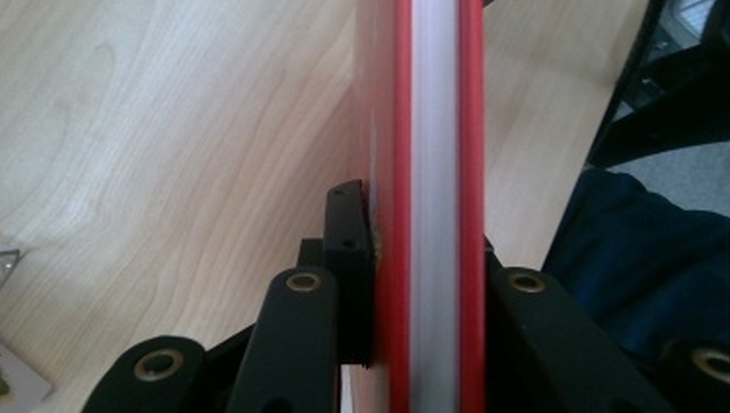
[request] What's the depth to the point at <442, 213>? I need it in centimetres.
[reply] 6.6 centimetres
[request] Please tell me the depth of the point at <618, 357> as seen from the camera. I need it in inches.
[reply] 2.3 inches
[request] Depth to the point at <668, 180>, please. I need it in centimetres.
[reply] 132.4 centimetres
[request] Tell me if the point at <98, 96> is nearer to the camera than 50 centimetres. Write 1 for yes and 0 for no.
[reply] 1
